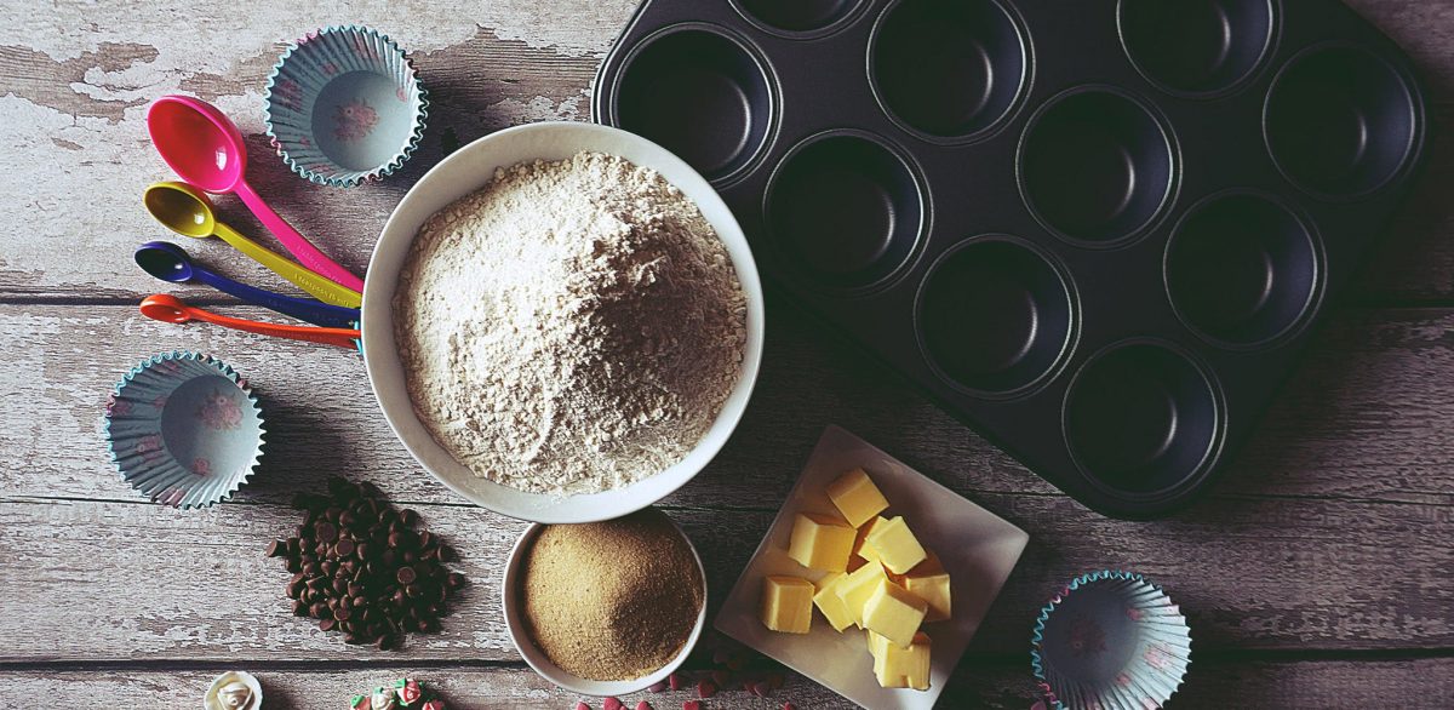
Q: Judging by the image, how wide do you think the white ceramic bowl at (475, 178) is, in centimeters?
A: 15.5 cm
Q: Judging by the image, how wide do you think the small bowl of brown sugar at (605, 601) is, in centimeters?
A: 8.6 cm
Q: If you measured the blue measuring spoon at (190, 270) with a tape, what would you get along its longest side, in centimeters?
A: 10.1 cm
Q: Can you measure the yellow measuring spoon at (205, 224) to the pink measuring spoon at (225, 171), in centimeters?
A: 2.5 cm
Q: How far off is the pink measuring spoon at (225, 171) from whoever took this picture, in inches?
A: 17.1 in
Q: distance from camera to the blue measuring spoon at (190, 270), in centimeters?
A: 43.1 cm
